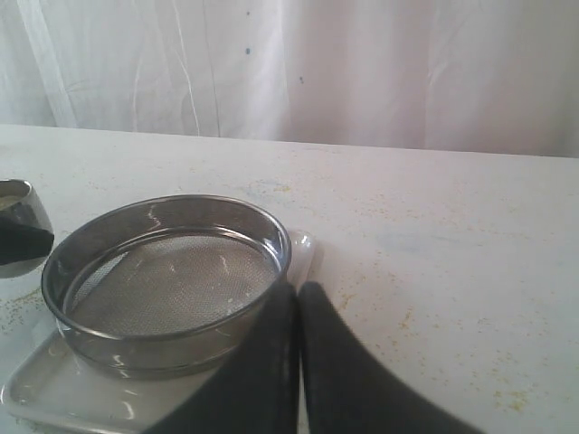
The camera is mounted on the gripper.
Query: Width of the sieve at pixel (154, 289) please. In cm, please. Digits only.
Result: 18.4
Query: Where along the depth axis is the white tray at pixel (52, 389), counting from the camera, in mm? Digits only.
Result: 331
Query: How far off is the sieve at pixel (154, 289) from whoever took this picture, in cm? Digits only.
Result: 42.2
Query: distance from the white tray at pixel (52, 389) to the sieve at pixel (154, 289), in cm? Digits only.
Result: 11.6
